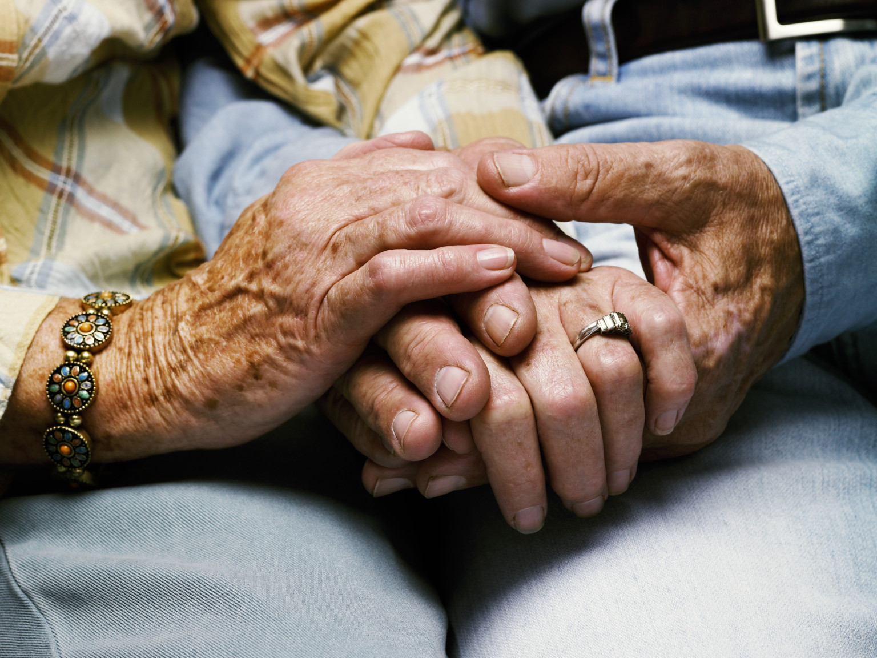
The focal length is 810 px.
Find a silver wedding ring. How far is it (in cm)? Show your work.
Location: (604, 328)
Opposite edges: (572, 340), (626, 320)
Span in the image = sqrt((626 - 572)^2 + (340 - 320)^2) = 58 px
Physical span: about 1.9 cm
Depth = focal length * physical span / span in the image = 810 * 1.9 / 58 = 26.5 cm
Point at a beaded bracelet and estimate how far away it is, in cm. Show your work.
Location: (78, 384)
Opposite edges: (60, 473), (97, 292)
Span in the image = sqrt((97 - 60)^2 + (473 - 292)^2) = 185 px
Physical span: about 6.6 cm
Depth = focal length * physical span / span in the image = 810 * 6.6 / 185 = 28.9 cm
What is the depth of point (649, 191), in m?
0.284
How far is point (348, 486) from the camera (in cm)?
32.0
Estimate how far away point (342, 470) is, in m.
0.325
